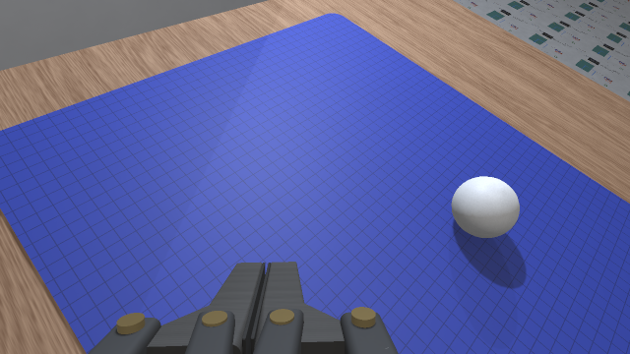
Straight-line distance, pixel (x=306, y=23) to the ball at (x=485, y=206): 0.284 metres.
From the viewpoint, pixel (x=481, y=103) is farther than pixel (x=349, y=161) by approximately 0.083 metres.
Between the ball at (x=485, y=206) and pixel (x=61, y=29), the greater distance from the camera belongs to pixel (x=61, y=29).
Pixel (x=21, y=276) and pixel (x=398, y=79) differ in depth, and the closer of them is pixel (x=21, y=276).
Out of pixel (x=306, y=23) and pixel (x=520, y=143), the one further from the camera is pixel (x=306, y=23).
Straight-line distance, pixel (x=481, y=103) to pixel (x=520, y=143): 0.059 metres.
